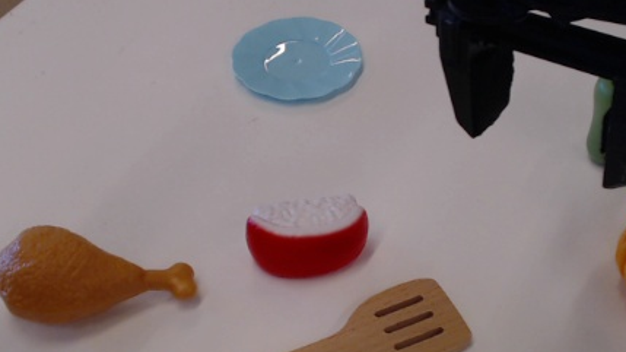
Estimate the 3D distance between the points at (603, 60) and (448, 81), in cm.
5.7
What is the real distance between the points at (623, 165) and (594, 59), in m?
0.037
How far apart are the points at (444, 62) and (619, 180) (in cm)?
7.2
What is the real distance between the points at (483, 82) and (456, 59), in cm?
1.8
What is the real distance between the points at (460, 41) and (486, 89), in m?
0.029
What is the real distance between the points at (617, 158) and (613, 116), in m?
0.018
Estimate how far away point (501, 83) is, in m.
0.332
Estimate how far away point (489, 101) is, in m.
0.329
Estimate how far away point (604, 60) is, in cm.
28.0
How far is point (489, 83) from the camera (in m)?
0.324
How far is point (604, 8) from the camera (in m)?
0.265
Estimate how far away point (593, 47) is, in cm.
28.1
